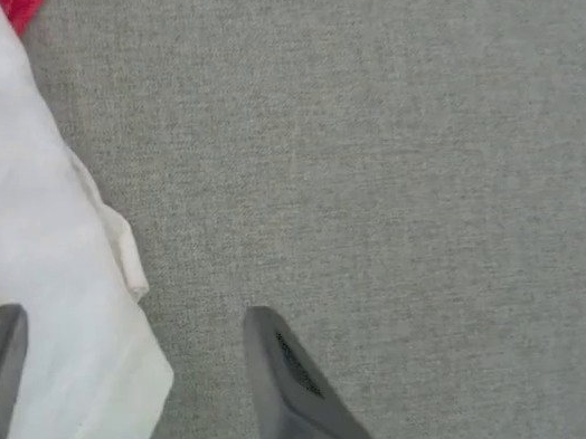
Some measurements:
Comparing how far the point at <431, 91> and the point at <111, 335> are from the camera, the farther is the point at <431, 91>.
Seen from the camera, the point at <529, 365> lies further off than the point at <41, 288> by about 6.9 cm.
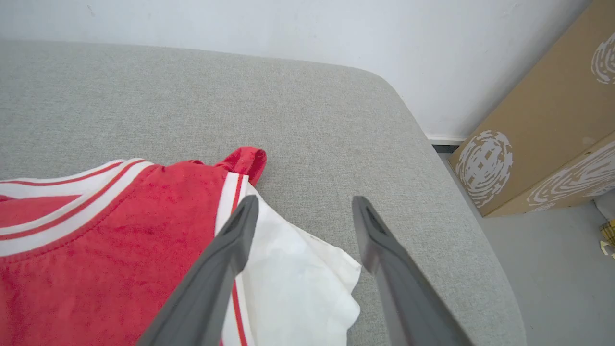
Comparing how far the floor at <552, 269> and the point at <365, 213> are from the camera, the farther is the floor at <552, 269>.
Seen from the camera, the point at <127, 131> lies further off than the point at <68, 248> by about 9.0 cm.
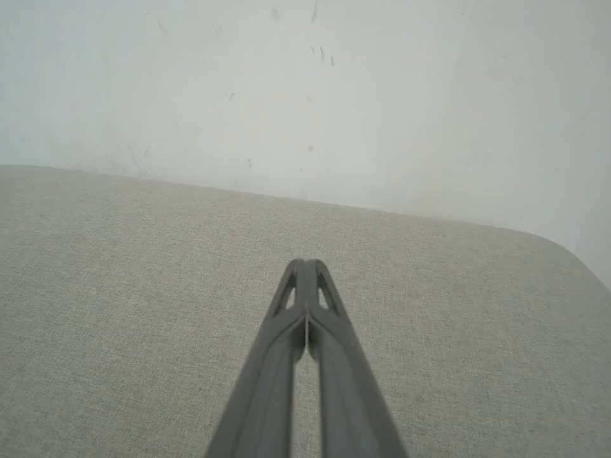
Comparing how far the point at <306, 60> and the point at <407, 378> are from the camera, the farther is the point at <306, 60>.
